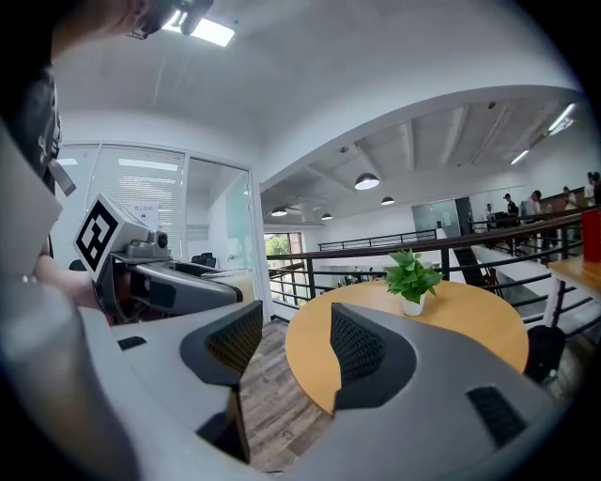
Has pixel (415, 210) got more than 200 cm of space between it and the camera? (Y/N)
Y
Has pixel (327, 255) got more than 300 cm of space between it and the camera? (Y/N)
N
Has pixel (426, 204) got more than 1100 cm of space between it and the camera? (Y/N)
N
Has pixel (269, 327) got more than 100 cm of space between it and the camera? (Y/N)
Y
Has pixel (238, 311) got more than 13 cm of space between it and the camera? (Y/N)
N
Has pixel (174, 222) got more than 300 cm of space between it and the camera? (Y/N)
N
